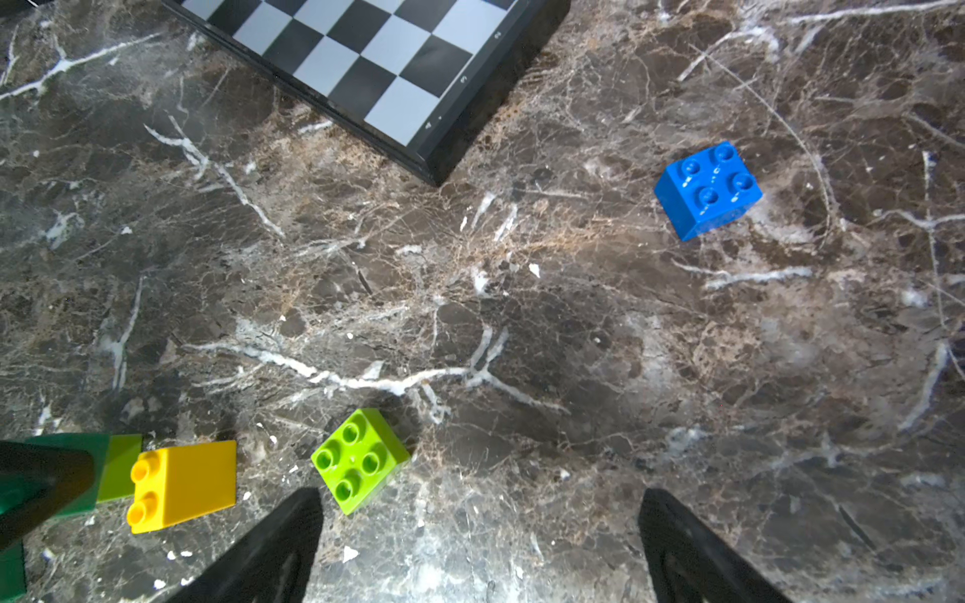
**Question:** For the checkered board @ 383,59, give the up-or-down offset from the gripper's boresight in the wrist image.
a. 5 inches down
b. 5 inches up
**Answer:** b

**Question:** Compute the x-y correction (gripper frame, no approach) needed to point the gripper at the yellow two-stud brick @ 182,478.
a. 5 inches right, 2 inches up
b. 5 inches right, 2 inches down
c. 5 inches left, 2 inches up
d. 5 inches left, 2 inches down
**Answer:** d

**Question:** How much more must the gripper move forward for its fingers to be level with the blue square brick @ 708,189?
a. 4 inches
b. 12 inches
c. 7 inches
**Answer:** a

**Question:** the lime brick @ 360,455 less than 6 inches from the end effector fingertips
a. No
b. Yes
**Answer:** b

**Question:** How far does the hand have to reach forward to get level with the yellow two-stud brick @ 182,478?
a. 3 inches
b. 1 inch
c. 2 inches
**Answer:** c

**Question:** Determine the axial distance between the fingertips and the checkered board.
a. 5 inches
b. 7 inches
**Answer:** b

